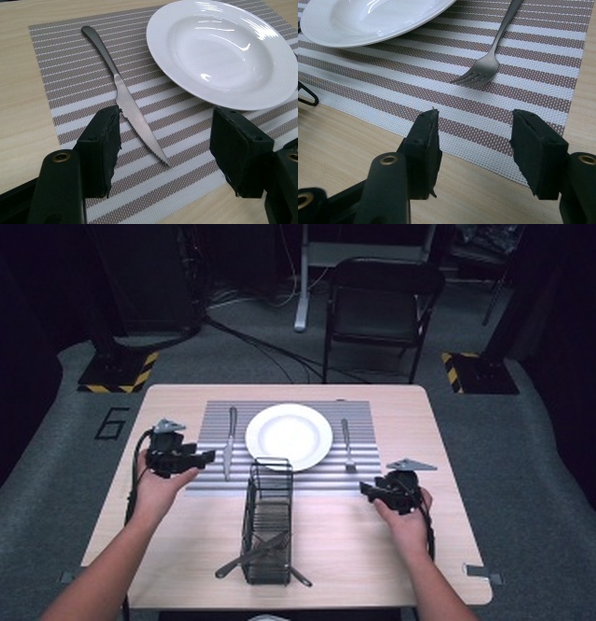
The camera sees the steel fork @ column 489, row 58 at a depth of 184 mm.
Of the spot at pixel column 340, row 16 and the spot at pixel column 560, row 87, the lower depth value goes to the spot at pixel column 560, row 87.
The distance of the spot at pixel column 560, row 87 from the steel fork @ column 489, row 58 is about 66 mm.
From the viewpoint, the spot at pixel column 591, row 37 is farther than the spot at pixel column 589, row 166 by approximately 111 mm.
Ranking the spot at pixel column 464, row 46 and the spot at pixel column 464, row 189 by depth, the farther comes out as the spot at pixel column 464, row 46.
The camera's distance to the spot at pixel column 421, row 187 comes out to 74 mm.
